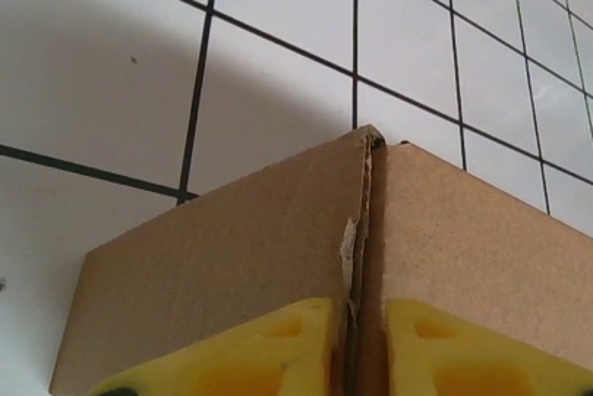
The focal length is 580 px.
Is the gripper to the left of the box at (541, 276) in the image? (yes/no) yes
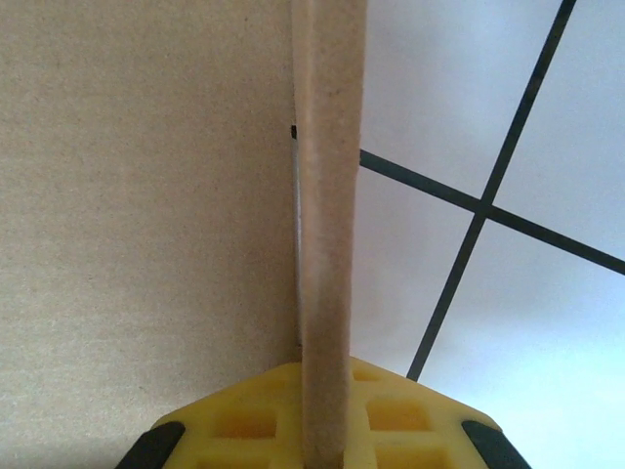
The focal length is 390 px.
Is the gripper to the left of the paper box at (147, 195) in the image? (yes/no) no
